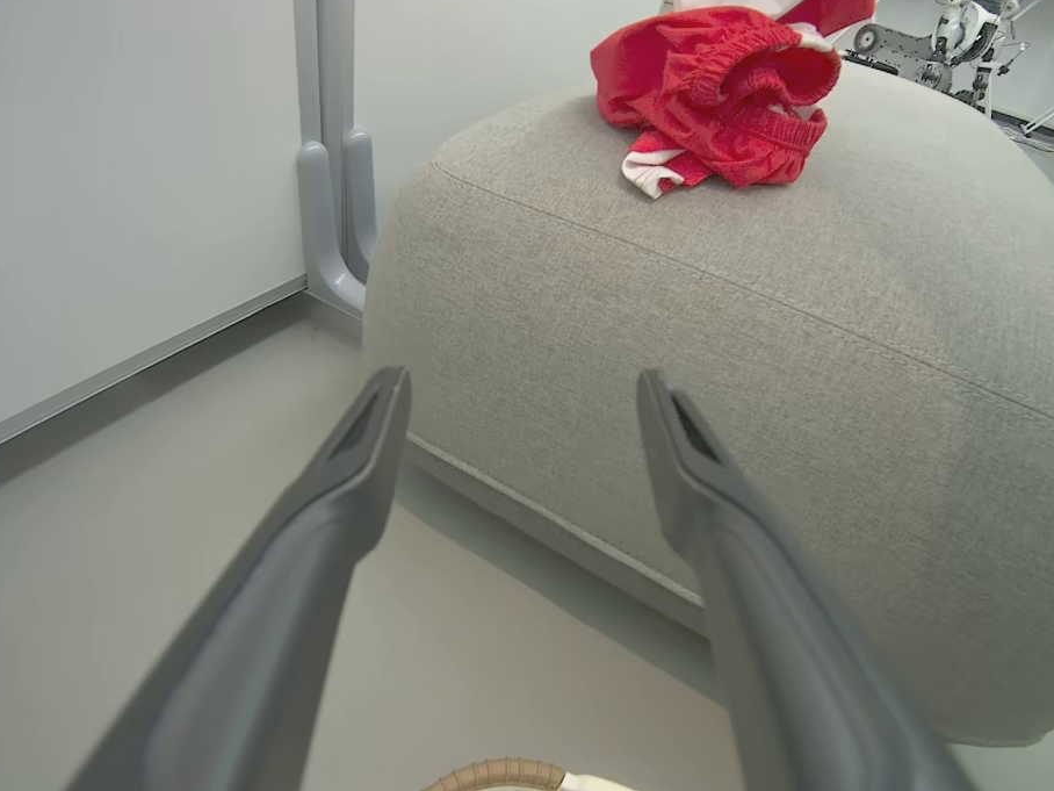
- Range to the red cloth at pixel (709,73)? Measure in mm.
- 315 millimetres
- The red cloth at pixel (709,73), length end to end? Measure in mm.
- 155 millimetres
